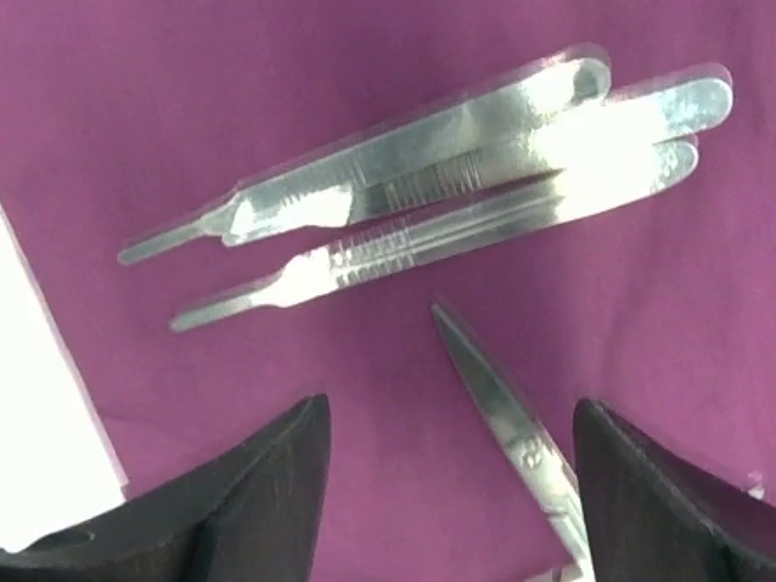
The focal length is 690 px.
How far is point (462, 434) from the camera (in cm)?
18.3
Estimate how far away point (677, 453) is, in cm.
9.6
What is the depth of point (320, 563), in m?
0.199
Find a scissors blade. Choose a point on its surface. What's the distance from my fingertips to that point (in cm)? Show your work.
Where the fingertips would meet: pixel (447, 389), depth ≈ 14.9 cm
Scissors blade: pixel (523, 439), depth ≈ 18.3 cm
Ahead = object depth - fingertip depth = 18.3 - 14.9 = 3.4 cm
Right of the fingertips ≈ 2.0 cm
Down from the fingertips ≈ 1.8 cm
Distance = √(ahead² + right² + down²) = √(3.4² + 2.0² + 1.8²) = 4.3 cm
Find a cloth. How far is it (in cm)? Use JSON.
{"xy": [147, 41], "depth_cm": 15.2}
